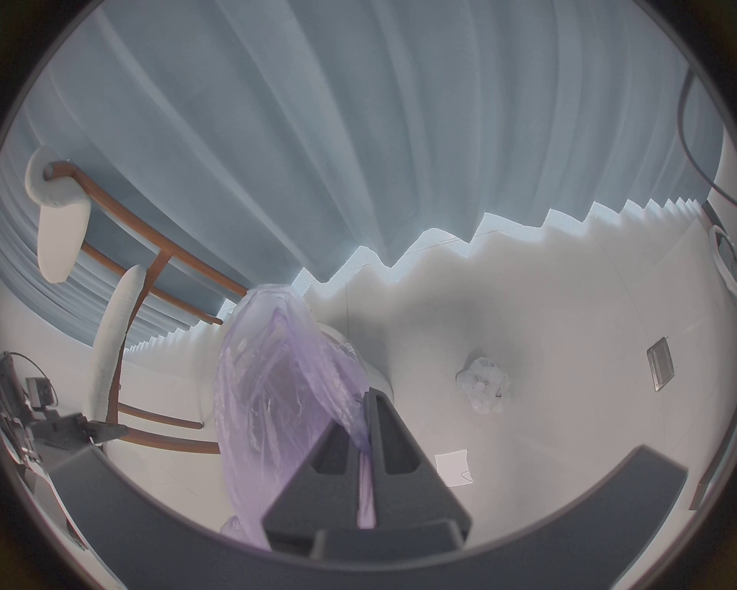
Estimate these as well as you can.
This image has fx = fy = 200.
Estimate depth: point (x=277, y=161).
about 31.1 cm
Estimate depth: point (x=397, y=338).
about 47.3 cm
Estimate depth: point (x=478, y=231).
about 52.7 cm
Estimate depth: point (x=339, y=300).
about 57.9 cm
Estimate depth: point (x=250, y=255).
about 47.7 cm
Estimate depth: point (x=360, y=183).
about 31.8 cm
